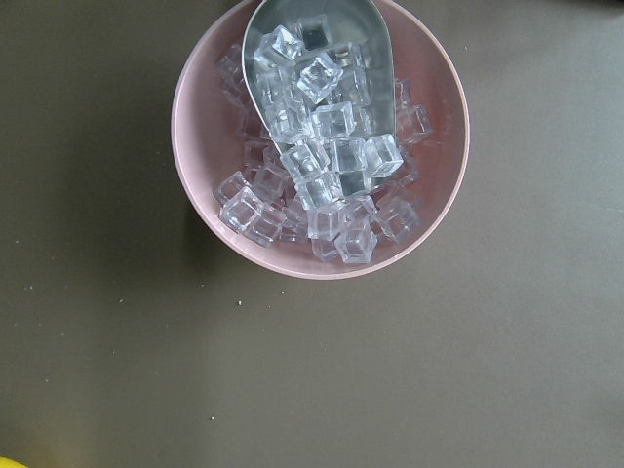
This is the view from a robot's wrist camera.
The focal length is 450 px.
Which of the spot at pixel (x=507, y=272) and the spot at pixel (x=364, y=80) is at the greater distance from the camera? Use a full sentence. In terms of distance to the camera, between the spot at pixel (x=507, y=272) and the spot at pixel (x=364, y=80) the larger belongs to the spot at pixel (x=507, y=272).
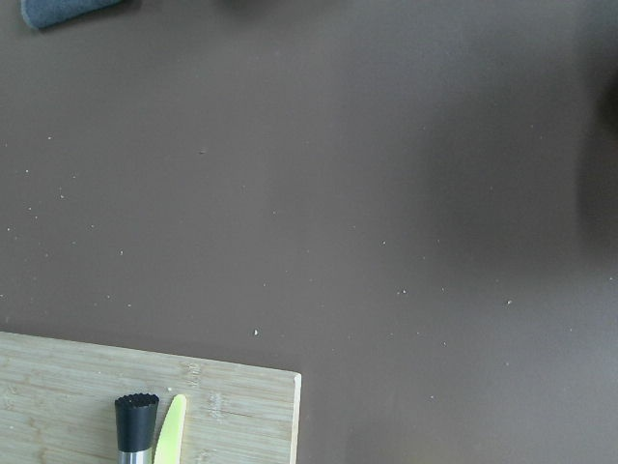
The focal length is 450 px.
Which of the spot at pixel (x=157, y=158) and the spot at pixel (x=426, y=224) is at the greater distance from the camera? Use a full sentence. In terms of distance to the camera, between the spot at pixel (x=157, y=158) and the spot at pixel (x=426, y=224) the larger belongs to the spot at pixel (x=157, y=158).
